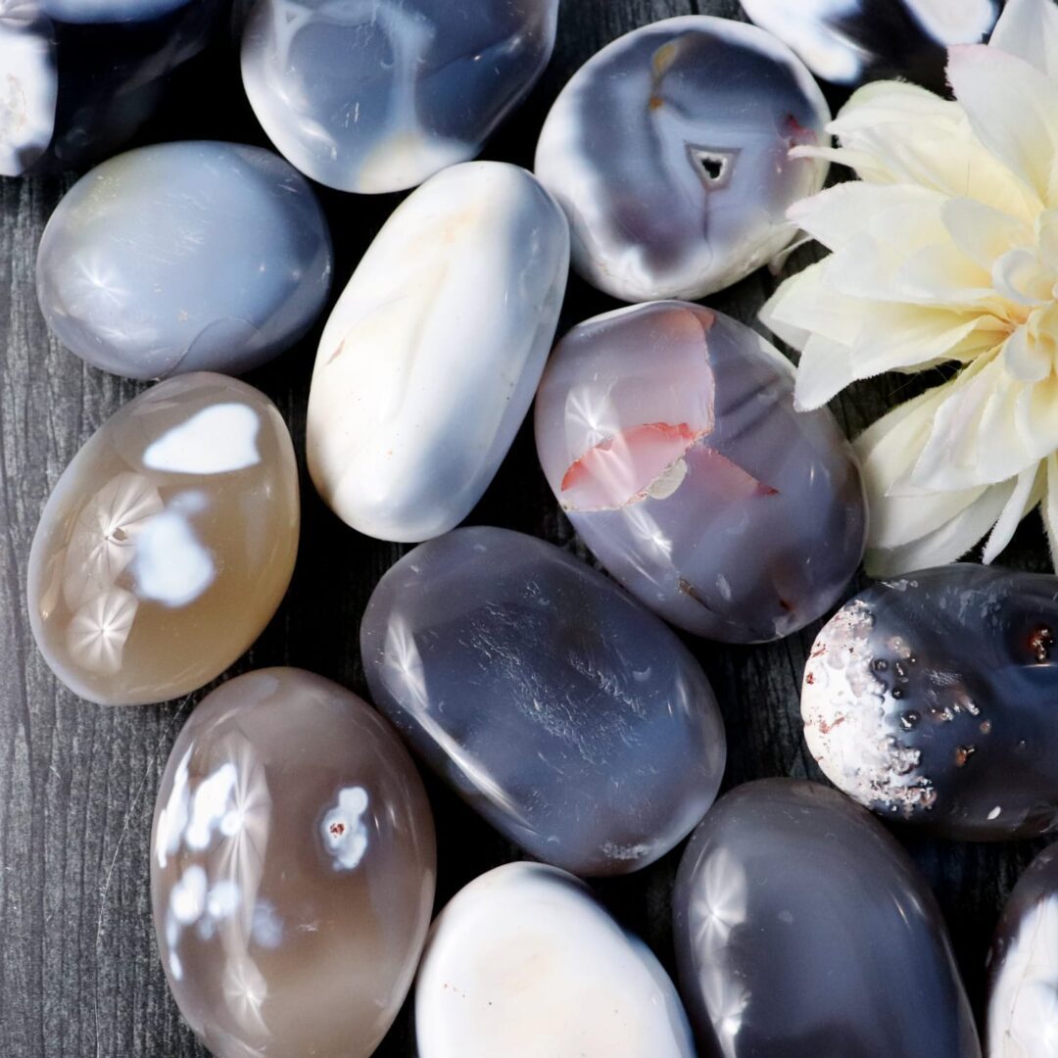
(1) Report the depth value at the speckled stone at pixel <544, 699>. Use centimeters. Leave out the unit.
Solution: 27.7
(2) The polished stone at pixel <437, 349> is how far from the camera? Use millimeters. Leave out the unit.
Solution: 280
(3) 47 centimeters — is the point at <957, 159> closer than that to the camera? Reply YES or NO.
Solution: YES.
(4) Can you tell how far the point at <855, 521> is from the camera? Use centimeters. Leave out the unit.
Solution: 28.6
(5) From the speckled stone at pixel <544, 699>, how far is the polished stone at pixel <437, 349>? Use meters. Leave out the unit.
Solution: 0.057
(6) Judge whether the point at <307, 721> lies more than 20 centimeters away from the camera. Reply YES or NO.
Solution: YES.
